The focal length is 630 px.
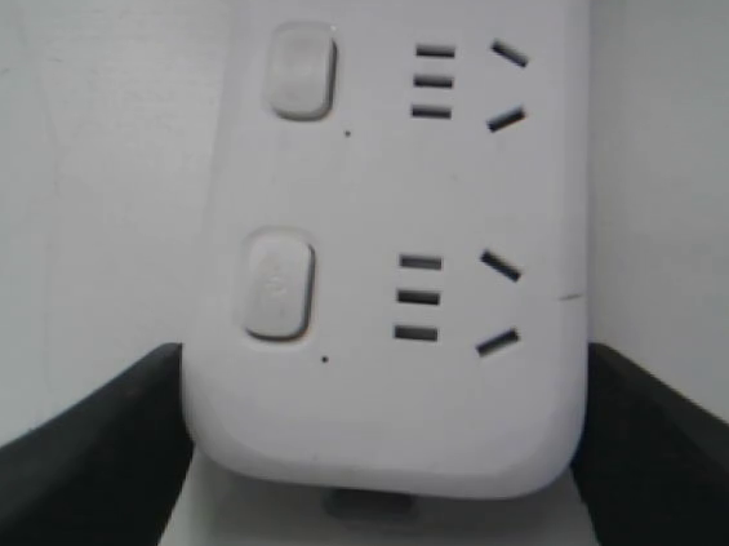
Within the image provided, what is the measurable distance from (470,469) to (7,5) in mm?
156

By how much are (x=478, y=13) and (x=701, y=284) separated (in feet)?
0.253

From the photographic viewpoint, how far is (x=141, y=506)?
0.103 meters

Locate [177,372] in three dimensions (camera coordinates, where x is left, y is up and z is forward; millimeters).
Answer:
(34, -18, 117)

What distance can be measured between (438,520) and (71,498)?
7.6 cm

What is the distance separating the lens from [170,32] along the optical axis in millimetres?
157

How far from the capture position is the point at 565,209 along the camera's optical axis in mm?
111

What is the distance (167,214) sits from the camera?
0.148 m

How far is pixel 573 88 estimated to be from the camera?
118 mm

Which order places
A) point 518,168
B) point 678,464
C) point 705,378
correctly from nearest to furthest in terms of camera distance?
1. point 678,464
2. point 518,168
3. point 705,378

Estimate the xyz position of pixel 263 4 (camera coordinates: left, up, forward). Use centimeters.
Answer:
(1.9, 5.2, 12.2)

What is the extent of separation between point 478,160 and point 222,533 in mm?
90

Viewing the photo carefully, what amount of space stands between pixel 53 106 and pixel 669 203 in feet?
0.482

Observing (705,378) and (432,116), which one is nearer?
(432,116)

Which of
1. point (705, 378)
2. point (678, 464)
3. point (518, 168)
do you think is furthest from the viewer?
point (705, 378)

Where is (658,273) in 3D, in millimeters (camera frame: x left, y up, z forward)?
(-66, 0, 141)

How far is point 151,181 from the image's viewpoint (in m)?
0.150

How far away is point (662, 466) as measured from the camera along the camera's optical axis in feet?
0.296

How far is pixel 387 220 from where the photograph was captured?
10.9 cm

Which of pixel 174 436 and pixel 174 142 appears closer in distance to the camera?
pixel 174 436

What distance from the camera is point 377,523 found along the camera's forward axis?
0.132 m

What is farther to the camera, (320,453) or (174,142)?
(174,142)

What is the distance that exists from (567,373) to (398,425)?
29 millimetres
